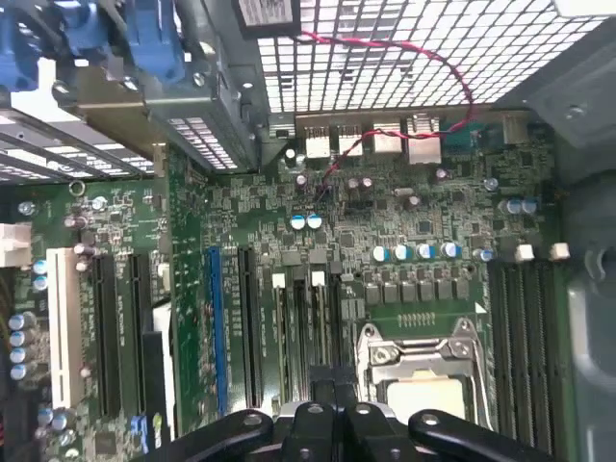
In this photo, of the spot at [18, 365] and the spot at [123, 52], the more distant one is the spot at [18, 365].
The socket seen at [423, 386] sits two hundred thirteen millimetres from the camera.
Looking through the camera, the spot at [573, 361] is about two hundred twenty-two millimetres away.
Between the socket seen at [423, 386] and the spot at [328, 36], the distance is one hundred eighty-five millimetres.
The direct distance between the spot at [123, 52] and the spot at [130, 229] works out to one hundred thirty-one millimetres.
